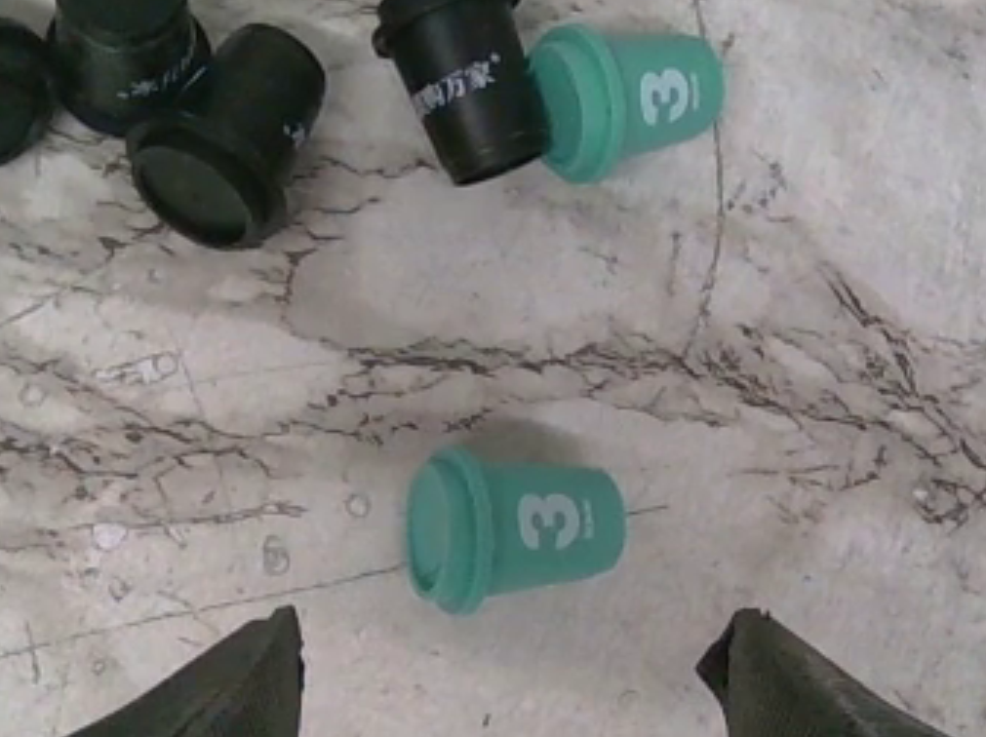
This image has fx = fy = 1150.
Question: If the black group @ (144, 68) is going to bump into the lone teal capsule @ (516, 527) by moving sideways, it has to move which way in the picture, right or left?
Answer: right

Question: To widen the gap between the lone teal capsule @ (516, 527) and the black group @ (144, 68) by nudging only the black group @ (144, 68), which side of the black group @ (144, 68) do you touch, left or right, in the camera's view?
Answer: right

